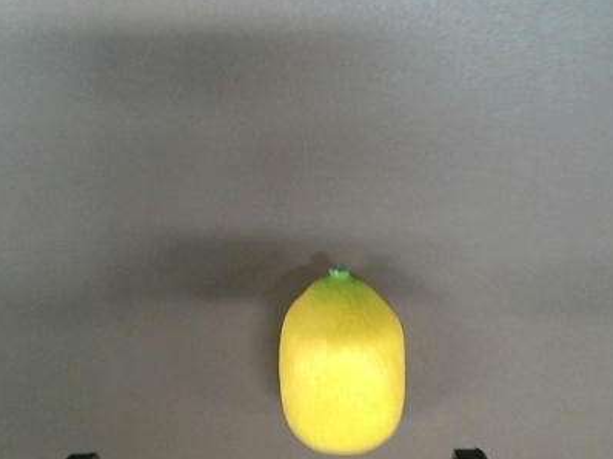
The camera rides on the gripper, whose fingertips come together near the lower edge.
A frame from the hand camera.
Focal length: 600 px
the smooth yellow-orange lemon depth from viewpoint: 25cm.
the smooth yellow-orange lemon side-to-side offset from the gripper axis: 2cm right.
